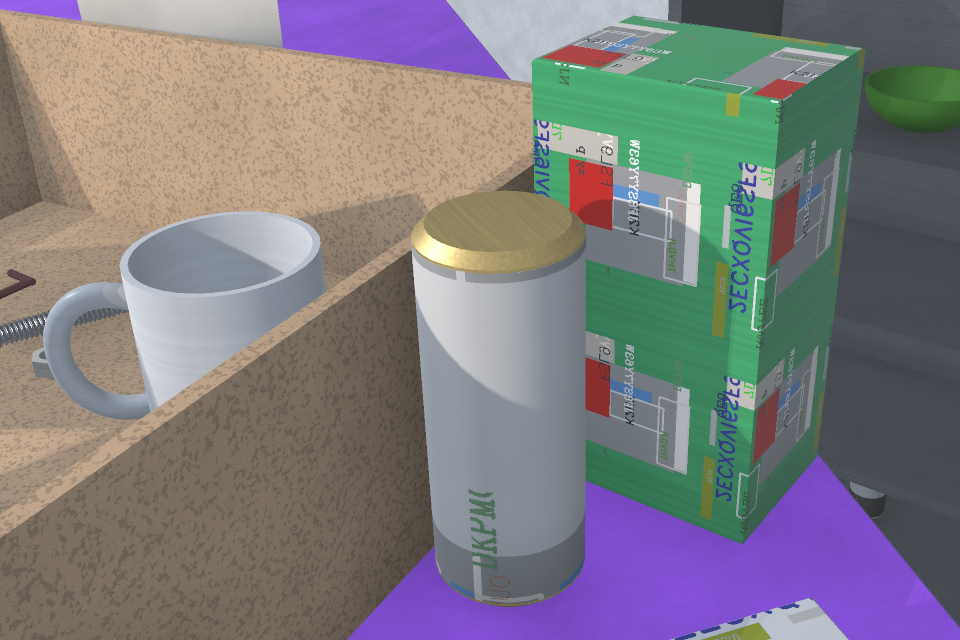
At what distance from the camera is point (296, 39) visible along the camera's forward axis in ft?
3.424

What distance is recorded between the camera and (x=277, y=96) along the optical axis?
586 millimetres

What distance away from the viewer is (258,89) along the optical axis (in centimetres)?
59.1

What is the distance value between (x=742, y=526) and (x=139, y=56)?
40.8cm

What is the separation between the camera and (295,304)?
1.409 feet

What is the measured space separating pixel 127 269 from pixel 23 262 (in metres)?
0.248

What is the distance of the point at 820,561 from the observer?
1.346ft

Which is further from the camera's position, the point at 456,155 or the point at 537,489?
the point at 456,155

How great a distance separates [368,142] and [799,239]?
25.3cm

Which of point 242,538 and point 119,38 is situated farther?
point 119,38

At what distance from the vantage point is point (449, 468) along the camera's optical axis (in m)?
0.373

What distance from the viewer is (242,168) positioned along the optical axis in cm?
62.2

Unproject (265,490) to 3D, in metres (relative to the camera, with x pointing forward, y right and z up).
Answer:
(0.329, -0.061, -0.048)

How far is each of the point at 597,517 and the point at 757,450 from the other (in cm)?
6.8

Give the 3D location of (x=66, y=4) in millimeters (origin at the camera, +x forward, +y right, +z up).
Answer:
(1199, -426, 325)

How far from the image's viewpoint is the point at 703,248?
0.377 meters

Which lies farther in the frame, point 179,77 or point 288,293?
point 179,77

